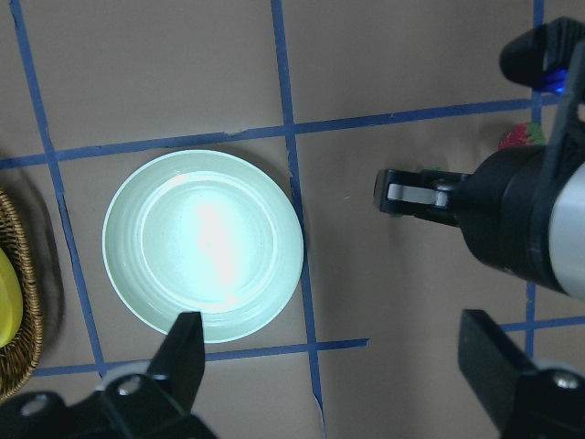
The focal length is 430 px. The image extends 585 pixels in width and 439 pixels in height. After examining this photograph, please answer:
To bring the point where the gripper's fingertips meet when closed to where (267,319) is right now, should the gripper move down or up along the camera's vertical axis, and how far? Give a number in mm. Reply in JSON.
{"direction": "down", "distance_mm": 65}

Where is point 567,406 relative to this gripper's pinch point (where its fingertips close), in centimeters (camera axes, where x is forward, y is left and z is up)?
(-6.8, -4.6, -0.2)

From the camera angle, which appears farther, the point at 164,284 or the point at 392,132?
the point at 164,284

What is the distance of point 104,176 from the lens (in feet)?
1.405

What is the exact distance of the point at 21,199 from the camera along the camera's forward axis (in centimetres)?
43.4

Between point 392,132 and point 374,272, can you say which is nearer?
point 392,132

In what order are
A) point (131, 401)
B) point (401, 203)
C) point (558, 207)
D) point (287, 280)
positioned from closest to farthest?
point (131, 401) → point (558, 207) → point (401, 203) → point (287, 280)

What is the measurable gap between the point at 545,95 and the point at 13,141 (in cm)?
52.0

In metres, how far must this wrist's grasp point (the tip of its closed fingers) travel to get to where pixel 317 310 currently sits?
0.310

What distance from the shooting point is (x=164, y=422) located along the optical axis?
8.1cm

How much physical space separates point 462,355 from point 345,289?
0.316 meters

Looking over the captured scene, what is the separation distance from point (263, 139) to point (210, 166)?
0.058 meters

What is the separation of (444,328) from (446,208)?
0.829 feet

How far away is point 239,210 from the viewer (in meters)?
0.430

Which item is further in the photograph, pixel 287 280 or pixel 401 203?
pixel 287 280

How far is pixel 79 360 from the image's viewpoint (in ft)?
1.569

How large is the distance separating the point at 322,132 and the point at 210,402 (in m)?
0.329

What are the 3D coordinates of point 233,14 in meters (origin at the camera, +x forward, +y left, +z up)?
(0.392, 0.061, 0.188)

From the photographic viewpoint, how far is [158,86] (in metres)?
0.408

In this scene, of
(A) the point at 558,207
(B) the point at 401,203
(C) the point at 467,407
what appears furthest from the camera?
(C) the point at 467,407

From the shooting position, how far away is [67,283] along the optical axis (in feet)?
1.495

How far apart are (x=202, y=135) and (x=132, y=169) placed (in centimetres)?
7.8

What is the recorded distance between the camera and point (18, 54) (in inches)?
15.79

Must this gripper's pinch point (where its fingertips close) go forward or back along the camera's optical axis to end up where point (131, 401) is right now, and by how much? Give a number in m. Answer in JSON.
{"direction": "back", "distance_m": 0.065}

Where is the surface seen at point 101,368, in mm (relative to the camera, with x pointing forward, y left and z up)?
(480, 224, -169)

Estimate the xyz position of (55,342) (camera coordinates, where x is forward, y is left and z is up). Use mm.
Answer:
(473, 271, -138)

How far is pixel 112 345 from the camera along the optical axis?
1.552 feet
